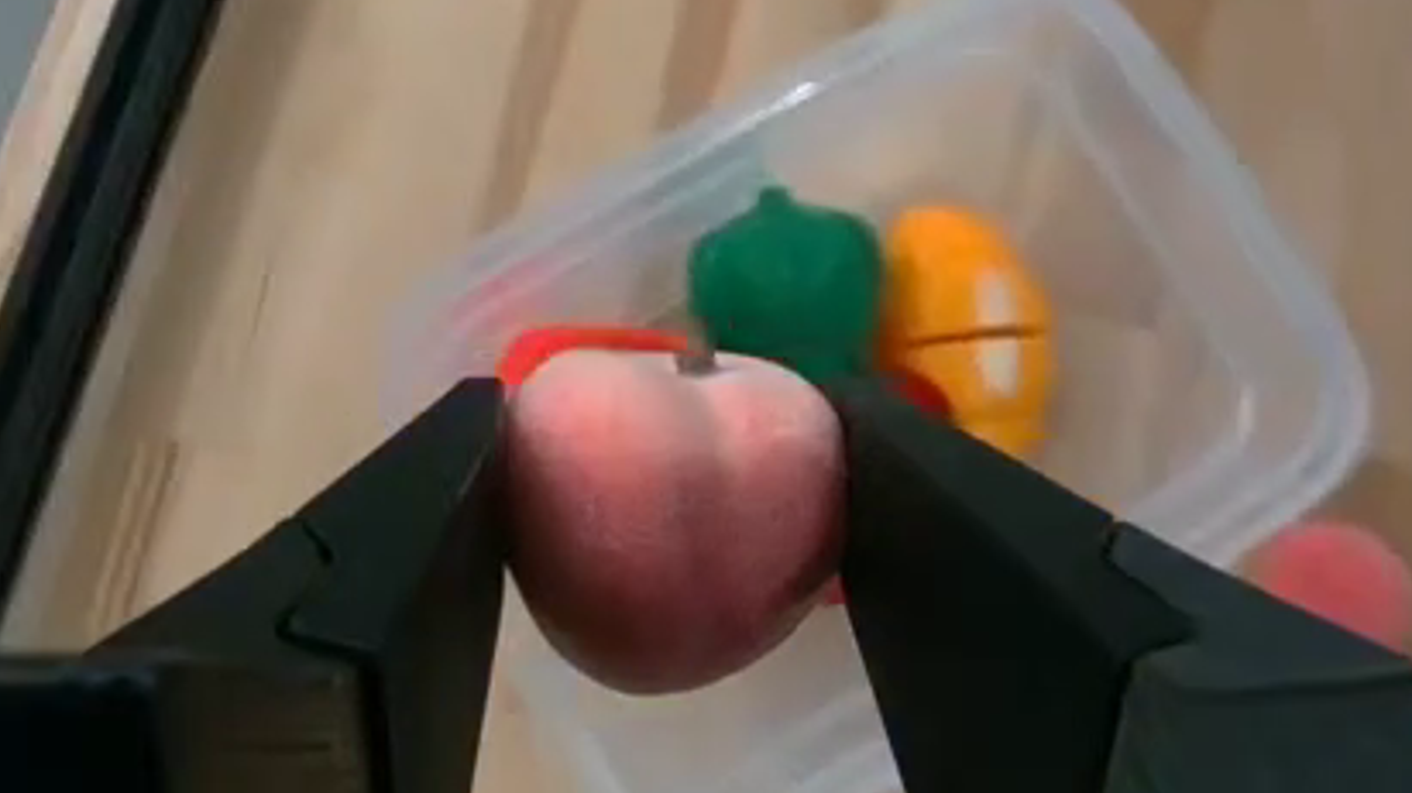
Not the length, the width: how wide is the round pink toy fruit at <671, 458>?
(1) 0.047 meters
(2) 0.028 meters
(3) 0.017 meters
2
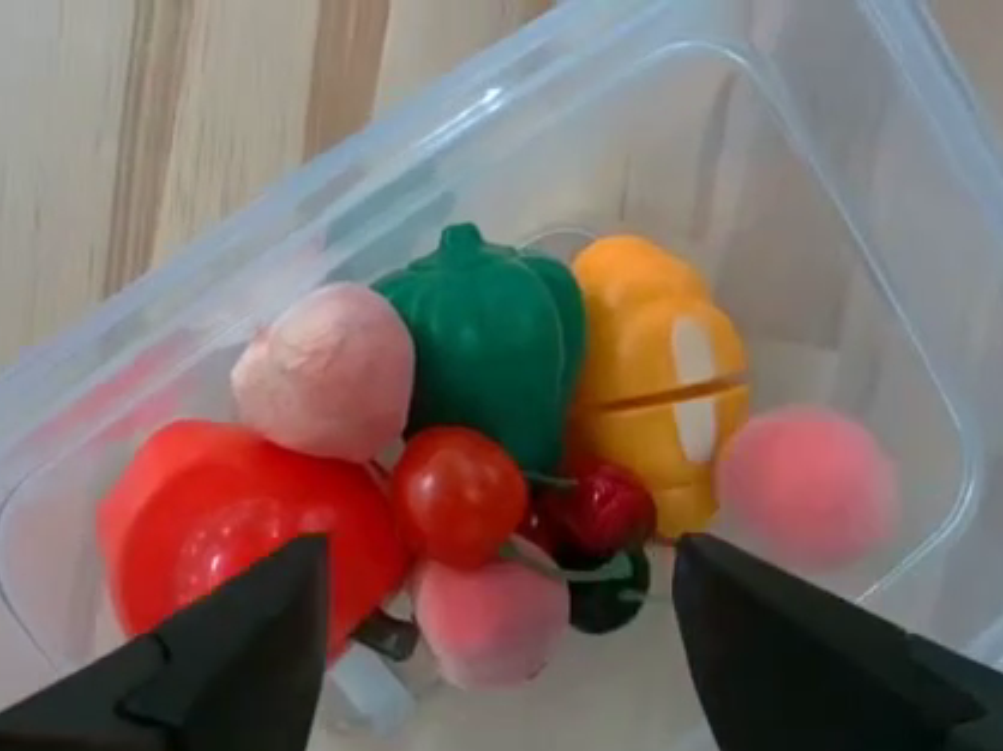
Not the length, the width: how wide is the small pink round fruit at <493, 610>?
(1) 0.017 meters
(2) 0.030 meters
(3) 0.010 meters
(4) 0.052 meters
2
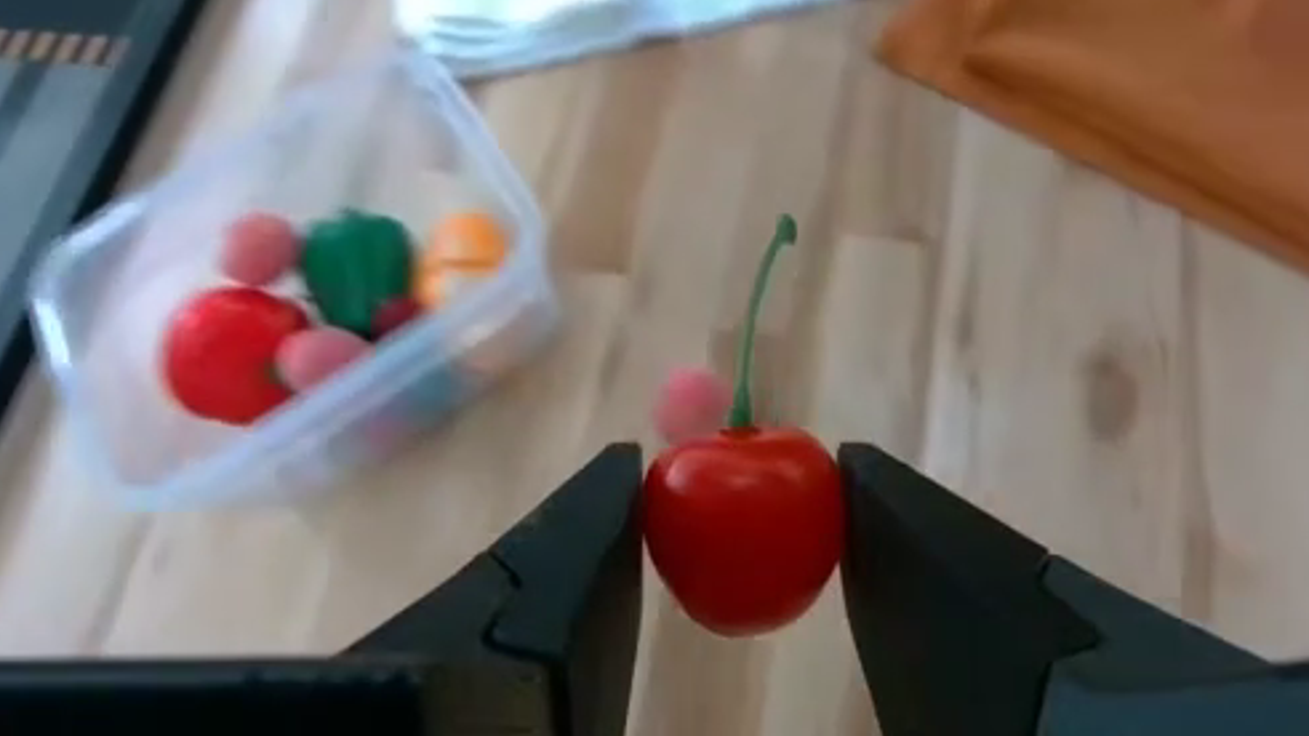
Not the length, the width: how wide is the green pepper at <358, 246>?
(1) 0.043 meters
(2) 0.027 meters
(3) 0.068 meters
1
